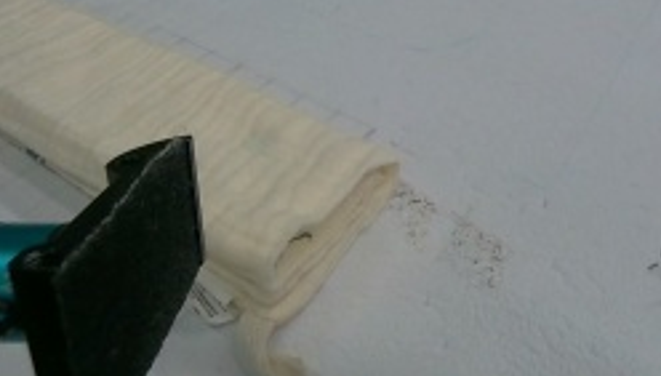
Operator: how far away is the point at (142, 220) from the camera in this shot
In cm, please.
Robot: That's 8.2 cm.
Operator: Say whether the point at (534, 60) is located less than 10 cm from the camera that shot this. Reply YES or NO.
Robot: NO.
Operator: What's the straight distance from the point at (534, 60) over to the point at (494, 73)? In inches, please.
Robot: My estimate is 1.0 in.
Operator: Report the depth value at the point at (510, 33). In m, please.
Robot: Maybe 0.296 m.
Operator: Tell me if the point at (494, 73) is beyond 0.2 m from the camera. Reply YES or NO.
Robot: YES.
